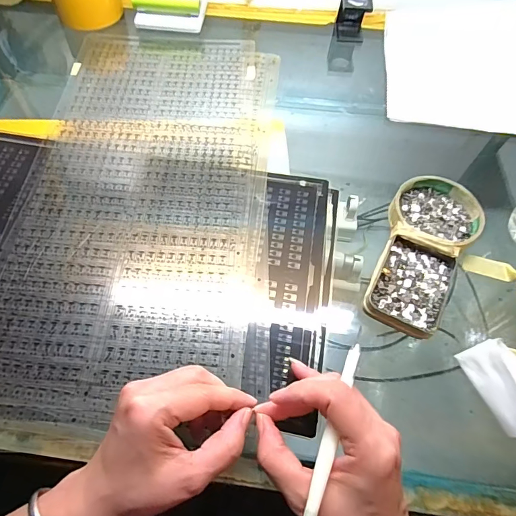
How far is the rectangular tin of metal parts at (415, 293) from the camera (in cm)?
33.8
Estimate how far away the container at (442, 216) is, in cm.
36.8
